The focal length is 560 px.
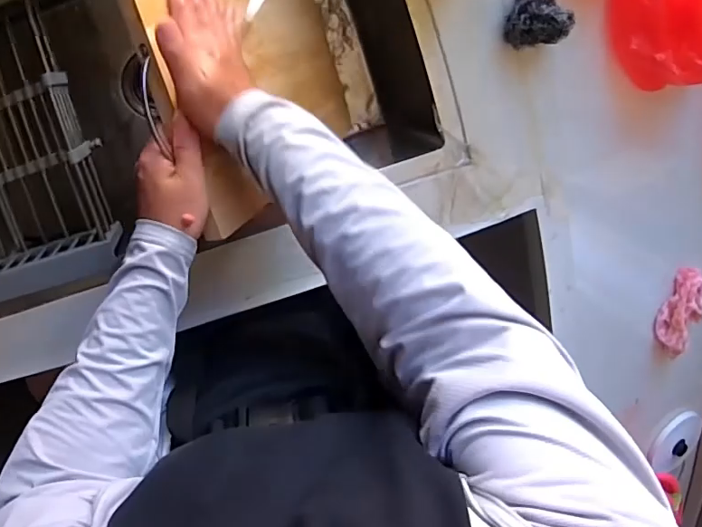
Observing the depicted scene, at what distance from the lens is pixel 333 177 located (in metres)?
0.420

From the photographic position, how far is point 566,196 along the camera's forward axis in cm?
71.5

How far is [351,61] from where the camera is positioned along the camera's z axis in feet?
2.612

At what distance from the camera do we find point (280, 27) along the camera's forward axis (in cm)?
59.4

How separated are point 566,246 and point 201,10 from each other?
22.13 inches

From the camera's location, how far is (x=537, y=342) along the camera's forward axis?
1.193 ft

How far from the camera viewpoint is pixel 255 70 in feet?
1.850

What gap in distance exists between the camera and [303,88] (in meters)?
0.630

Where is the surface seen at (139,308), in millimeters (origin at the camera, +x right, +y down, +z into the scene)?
(-173, 39, 436)

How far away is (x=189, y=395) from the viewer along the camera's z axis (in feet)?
1.590

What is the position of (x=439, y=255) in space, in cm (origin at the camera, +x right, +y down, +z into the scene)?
(6.3, -0.5, 39.5)

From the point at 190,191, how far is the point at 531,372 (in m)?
0.298

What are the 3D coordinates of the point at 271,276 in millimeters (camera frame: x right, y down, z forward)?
(-94, 15, 658)

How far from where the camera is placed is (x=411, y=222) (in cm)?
40.9
